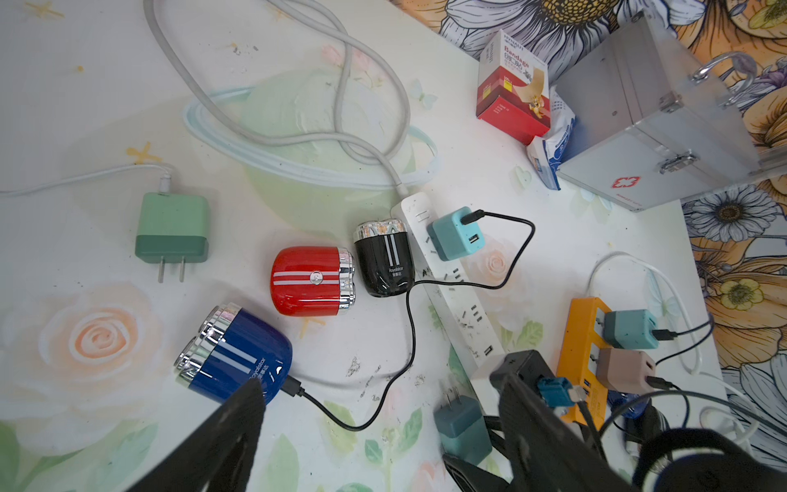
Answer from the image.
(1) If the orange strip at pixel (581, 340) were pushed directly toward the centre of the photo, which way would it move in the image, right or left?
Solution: left
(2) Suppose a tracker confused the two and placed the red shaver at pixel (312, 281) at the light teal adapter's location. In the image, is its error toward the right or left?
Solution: right
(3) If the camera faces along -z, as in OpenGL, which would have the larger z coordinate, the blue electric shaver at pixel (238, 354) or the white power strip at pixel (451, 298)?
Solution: the blue electric shaver
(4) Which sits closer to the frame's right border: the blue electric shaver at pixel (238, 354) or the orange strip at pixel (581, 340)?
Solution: the orange strip
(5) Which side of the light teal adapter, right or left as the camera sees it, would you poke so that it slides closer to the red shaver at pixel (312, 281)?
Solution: right
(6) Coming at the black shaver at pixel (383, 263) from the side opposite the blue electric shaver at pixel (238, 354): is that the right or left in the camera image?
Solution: right
